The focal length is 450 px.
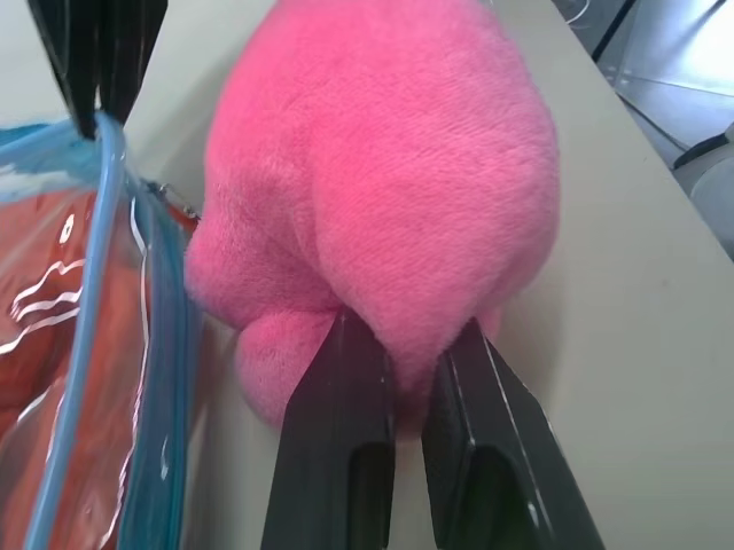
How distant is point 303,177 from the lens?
0.08 metres

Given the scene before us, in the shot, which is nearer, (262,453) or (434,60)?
(434,60)

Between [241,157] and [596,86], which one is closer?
[241,157]

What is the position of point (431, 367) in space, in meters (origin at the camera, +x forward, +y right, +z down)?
(0.068, 0.010, 0.014)

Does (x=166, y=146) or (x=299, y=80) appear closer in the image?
(x=299, y=80)

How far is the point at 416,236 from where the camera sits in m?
0.07

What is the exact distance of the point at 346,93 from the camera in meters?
0.08

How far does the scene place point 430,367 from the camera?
0.07 meters

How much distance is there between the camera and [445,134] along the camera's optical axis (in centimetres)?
7.3

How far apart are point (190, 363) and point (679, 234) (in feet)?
0.50

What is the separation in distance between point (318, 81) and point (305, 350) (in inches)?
2.05

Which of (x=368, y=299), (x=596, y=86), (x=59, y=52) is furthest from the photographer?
(x=596, y=86)

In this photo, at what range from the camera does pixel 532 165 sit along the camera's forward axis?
73 millimetres

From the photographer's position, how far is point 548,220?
7.6 cm

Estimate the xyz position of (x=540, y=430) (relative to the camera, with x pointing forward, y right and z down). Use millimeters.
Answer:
(62, 24, 21)

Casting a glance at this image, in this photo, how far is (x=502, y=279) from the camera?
0.07 metres

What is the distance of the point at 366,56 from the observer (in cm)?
8.0

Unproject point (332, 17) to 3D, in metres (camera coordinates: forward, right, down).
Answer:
(0.086, -0.007, -0.050)

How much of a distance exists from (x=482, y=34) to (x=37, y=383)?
12.8cm

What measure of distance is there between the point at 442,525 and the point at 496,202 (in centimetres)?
5.0

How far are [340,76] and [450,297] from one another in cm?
4.5

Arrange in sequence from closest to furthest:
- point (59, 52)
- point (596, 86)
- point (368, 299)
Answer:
point (368, 299)
point (59, 52)
point (596, 86)

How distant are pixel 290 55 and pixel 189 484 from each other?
4.34 inches
